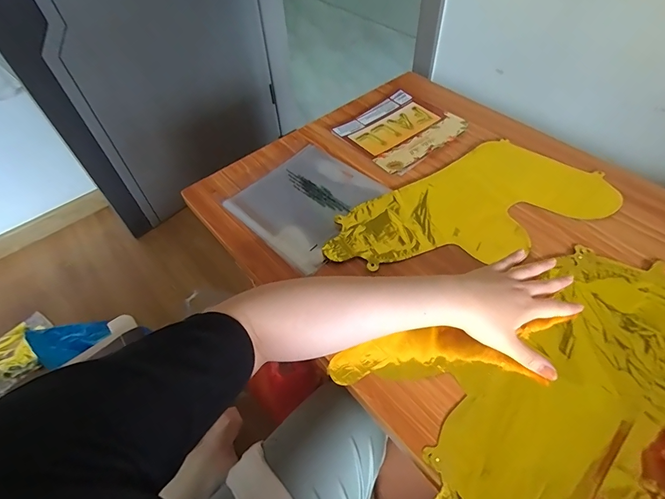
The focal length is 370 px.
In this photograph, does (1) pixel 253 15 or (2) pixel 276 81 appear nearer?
(1) pixel 253 15

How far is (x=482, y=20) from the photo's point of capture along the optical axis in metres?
0.779

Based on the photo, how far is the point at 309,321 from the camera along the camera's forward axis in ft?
1.304

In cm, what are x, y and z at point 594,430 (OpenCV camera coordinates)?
(25.9, 17.9, 36.3)

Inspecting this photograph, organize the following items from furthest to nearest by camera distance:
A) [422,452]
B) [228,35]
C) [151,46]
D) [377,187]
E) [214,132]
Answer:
1. [214,132]
2. [228,35]
3. [151,46]
4. [377,187]
5. [422,452]

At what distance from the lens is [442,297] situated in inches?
15.78

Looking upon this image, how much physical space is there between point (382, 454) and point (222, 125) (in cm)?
149.5

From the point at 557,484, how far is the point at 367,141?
53.5 cm

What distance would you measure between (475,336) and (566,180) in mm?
326

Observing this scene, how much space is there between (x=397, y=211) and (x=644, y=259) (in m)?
0.327

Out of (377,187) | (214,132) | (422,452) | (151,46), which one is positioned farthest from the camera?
(214,132)

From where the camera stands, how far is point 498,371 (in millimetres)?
403

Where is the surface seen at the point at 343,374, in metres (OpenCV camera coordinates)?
(0.012, 0.140, 0.411)

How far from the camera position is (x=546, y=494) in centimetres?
33.4

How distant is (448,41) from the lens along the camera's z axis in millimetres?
854

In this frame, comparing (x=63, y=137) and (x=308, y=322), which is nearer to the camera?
(x=308, y=322)

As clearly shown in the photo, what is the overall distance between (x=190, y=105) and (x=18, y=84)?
51.5 centimetres

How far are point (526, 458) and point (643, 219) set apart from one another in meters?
0.390

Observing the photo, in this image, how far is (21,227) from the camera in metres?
1.476

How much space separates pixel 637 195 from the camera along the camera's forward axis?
553mm

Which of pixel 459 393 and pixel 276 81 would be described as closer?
pixel 459 393

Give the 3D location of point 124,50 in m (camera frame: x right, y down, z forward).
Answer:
(-0.578, -0.555, 1.021)

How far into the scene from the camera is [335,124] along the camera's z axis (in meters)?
0.698
